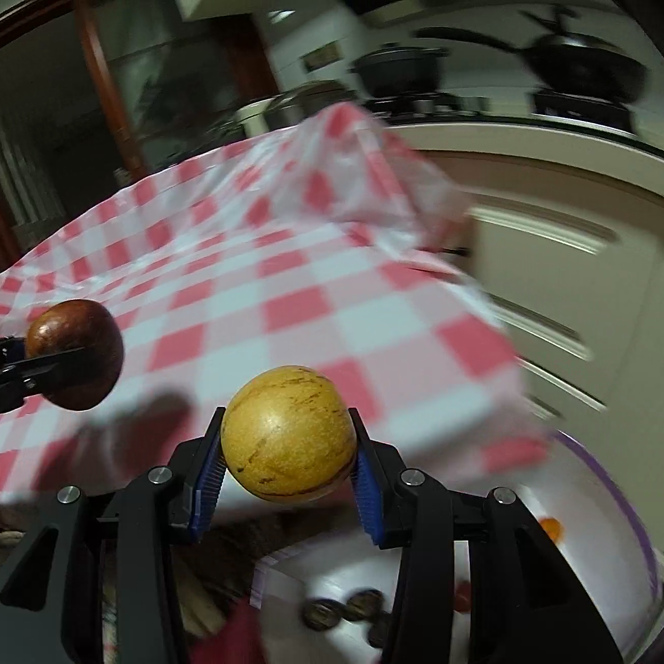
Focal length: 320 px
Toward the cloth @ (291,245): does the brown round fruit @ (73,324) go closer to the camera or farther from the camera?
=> farther
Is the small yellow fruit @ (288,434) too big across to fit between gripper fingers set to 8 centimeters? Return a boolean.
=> false
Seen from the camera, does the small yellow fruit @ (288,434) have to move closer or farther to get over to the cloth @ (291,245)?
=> farther
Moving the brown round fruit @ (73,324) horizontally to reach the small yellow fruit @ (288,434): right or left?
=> right
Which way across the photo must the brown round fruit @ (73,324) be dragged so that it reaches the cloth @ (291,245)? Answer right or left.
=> right
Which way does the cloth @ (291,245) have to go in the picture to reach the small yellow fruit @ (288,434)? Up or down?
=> down
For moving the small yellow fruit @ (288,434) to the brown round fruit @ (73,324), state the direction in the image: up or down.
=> up
